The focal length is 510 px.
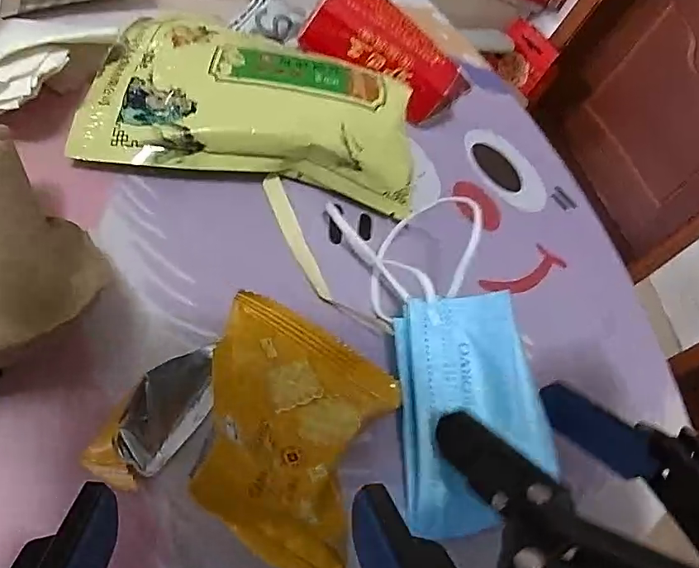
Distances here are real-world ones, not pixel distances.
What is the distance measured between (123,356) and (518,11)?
2.063 metres

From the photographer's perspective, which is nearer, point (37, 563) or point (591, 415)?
point (37, 563)

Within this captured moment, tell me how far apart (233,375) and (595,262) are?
10.47 inches

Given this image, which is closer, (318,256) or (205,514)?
(205,514)

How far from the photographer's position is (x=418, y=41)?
0.277 metres

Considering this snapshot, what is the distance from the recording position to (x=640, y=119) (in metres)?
1.828

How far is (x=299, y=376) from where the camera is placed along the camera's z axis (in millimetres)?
166

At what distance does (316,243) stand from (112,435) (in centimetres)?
11.6

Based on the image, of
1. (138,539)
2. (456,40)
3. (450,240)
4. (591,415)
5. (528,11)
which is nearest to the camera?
(138,539)

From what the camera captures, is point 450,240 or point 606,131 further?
point 606,131

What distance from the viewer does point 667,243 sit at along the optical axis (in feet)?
5.900

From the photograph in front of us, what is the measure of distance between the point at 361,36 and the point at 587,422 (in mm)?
229

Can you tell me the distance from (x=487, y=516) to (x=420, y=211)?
0.148 metres

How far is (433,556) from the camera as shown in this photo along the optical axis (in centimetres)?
8.5

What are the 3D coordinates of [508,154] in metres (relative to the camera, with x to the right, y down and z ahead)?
(0.112, -0.090, 0.332)

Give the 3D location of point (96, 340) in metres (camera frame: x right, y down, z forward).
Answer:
(-0.081, 0.017, 0.148)

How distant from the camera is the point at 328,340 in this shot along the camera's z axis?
0.180 metres

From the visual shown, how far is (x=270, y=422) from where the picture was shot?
15.2cm

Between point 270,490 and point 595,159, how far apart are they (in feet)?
7.652

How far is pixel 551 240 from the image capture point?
30.1 centimetres

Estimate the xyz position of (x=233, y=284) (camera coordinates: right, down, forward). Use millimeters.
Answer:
(-42, 0, 183)

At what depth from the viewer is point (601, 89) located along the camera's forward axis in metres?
1.947

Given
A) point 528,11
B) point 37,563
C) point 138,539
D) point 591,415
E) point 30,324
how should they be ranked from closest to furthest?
point 37,563 → point 30,324 → point 138,539 → point 591,415 → point 528,11
